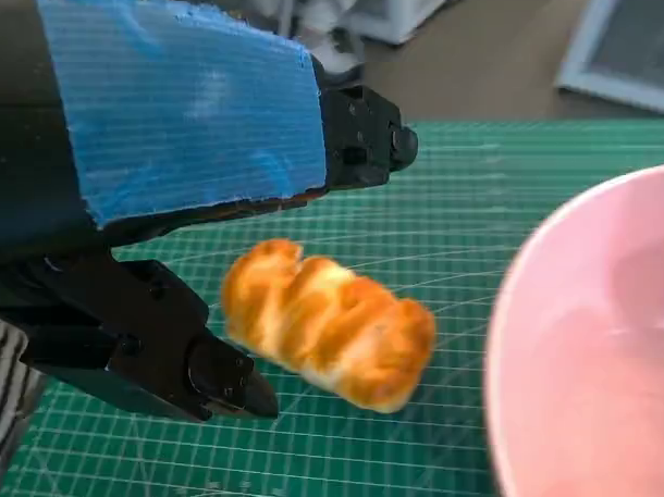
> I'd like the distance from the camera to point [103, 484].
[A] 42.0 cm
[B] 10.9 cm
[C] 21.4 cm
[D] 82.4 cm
C
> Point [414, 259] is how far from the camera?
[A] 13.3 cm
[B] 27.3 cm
B
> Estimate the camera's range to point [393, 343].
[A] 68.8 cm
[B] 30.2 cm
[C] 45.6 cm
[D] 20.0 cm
D
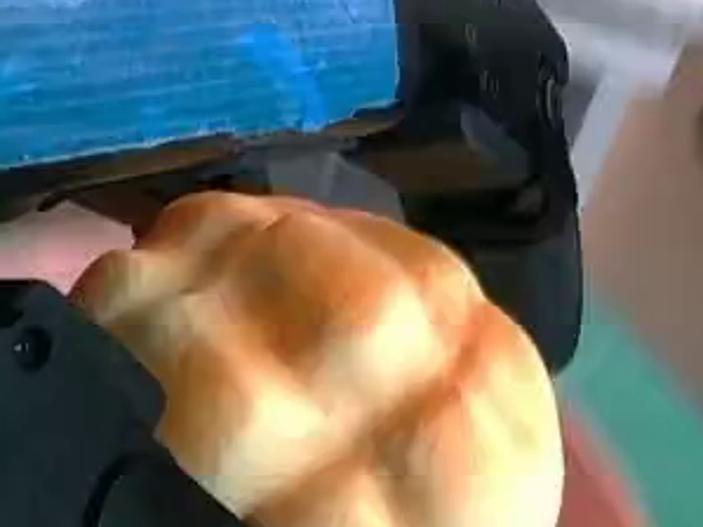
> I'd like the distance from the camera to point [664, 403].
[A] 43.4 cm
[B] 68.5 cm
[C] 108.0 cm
A
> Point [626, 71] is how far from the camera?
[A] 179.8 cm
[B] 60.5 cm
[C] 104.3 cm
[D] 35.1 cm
C
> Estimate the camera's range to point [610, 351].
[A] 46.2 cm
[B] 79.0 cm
A
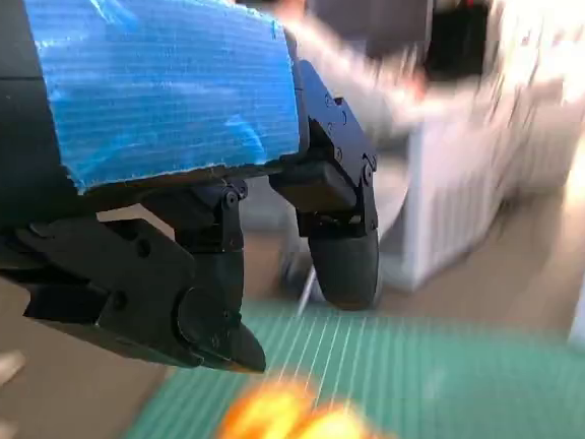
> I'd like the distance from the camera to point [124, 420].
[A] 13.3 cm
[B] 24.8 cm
B
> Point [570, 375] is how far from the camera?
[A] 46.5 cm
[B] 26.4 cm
B
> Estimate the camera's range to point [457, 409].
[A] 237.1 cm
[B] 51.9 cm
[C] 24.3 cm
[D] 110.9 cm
C
